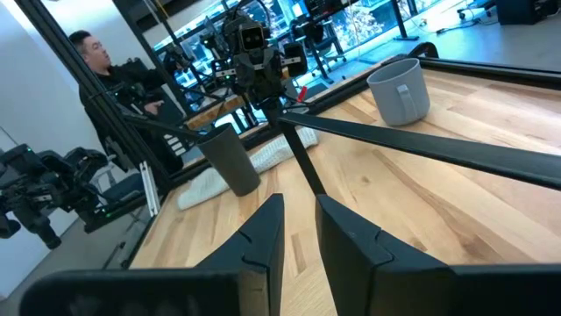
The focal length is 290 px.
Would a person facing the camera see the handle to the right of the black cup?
no
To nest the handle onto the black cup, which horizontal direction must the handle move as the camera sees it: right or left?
left
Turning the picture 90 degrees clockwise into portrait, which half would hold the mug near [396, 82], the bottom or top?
bottom
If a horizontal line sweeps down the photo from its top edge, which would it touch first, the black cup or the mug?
the mug
